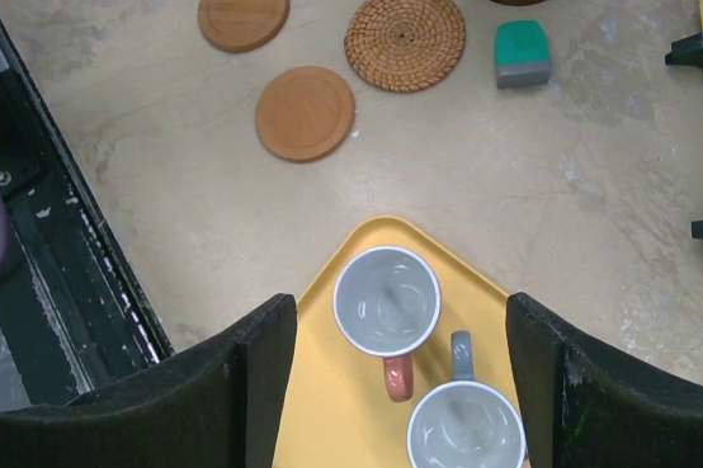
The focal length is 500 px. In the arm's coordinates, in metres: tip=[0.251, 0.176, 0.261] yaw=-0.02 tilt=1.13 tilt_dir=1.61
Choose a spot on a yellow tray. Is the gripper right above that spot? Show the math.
Yellow tray: pixel (343, 467)
Where the gripper would land: (443, 342)
Offset right in the picture ≈ -0.078 m
Offset up in the picture ≈ -0.094 m
Picture right, in the arm's axes = (cos(yaw), sin(yaw)) = (cos(-0.02), sin(-0.02)) = (1.000, -0.020)
Picture up, in the arm's axes = (-sin(yaw), cos(yaw)) = (0.020, 1.000)
Move = offset right * picture right + offset up * picture up = -0.078 * (1.000, -0.020) + (-0.094) * (0.020, 1.000) = (-0.080, -0.092) m
Goal = tip + move = (0.251, 0.176) + (-0.080, -0.092) = (0.171, 0.084) m
Distance to move = sqrt((-0.080)^2 + (-0.092)^2) = 0.122 m
Lined up (within 0.02 m)? 0.122 >= 0.02, so no
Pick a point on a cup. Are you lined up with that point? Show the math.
Cup: pixel (465, 429)
Where the gripper would land: (443, 342)
Offset right in the picture ≈ 0.015 m
Offset up in the picture ≈ -0.060 m
Picture right, in the arm's axes = (cos(yaw), sin(yaw)) = (cos(-0.02), sin(-0.02)) = (1.000, -0.020)
Picture up, in the arm's axes = (-sin(yaw), cos(yaw)) = (0.020, 1.000)
Move = offset right * picture right + offset up * picture up = 0.015 * (1.000, -0.020) + (-0.060) * (0.020, 1.000) = (0.014, -0.060) m
Goal = tip + move = (0.251, 0.176) + (0.014, -0.060) = (0.265, 0.116) m
Distance to move = sqrt(0.014^2 + (-0.060)^2) = 0.062 m
Lined up (within 0.02 m)? 0.062 >= 0.02, so no
